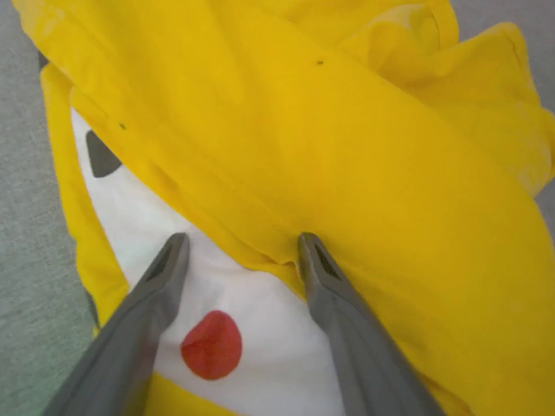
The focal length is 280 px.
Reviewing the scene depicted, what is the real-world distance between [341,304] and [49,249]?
0.095 metres

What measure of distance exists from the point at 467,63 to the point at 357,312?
14.9 cm

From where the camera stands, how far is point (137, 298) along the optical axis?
0.071 metres

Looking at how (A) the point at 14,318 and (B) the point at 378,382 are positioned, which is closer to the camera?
(B) the point at 378,382

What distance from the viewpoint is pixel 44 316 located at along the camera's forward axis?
0.082 metres

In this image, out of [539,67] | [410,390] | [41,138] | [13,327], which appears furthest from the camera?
[539,67]

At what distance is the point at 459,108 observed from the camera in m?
0.144

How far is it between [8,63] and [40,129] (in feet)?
0.144

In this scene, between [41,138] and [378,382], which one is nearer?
[378,382]

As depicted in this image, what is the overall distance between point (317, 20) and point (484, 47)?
8.8 cm

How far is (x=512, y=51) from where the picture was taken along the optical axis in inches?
6.04

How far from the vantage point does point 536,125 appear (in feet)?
0.478

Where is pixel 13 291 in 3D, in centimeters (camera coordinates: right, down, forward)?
(-8.4, 2.7, 8.2)

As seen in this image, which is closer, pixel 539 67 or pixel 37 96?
pixel 37 96

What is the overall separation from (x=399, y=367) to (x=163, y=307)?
5.9cm

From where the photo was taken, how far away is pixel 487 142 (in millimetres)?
140

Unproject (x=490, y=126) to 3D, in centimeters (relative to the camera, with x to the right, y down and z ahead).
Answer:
(10.3, -4.0, 14.2)

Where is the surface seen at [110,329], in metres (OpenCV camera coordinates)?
(-0.038, 0.028, 0.062)

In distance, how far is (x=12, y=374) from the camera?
2.96 inches

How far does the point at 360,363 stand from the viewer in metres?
0.064

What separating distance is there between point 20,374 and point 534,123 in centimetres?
23.4

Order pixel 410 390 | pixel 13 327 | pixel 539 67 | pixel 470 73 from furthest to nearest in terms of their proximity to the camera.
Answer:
1. pixel 539 67
2. pixel 470 73
3. pixel 13 327
4. pixel 410 390

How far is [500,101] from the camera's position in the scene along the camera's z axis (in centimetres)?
14.9
